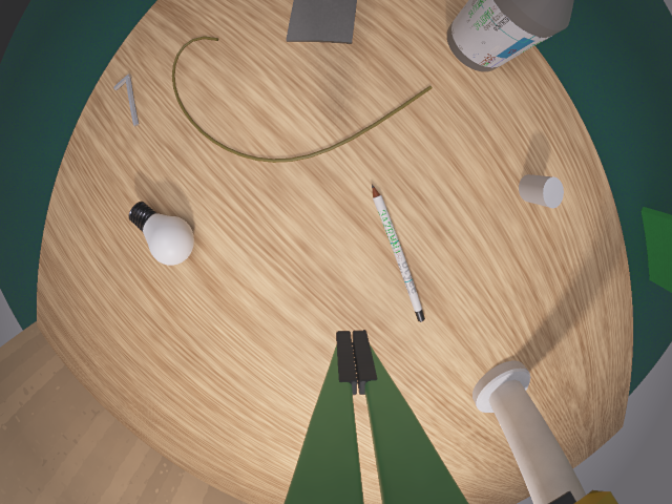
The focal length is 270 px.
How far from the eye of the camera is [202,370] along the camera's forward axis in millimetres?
314

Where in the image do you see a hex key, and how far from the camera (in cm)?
(130, 97), 20.2 cm

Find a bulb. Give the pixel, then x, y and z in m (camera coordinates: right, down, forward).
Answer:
(163, 234), at (-0.159, -0.016, 0.209)

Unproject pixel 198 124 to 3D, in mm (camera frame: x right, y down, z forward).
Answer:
(-137, -127, 220)

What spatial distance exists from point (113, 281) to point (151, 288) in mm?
80

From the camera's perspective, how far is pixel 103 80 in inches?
7.79

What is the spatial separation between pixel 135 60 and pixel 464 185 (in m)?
0.399

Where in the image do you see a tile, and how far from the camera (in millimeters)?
(321, 21), 182 millimeters

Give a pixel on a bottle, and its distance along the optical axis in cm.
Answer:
(504,29), 11.3 cm

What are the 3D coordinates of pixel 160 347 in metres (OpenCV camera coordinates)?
(-0.255, 0.138, 0.309)

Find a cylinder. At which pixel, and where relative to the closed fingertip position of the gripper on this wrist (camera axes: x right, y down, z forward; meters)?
[541,190], offset (0.177, -0.103, 0.045)

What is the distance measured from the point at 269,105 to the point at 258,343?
25.7 centimetres

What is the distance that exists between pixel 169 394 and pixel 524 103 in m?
0.636

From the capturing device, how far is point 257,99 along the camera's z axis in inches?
8.34

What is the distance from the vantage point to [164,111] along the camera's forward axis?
21.5 cm

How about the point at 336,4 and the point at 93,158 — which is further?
the point at 93,158

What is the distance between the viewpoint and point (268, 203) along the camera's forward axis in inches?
9.51

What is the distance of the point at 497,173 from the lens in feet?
0.724

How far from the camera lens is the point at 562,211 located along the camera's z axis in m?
0.225

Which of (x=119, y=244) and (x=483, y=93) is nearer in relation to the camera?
(x=483, y=93)

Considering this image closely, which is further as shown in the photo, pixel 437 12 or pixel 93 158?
pixel 93 158

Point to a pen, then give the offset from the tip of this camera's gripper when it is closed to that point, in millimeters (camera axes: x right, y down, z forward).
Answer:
(398, 253), offset (49, -45, 101)

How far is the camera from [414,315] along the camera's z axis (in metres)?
0.270
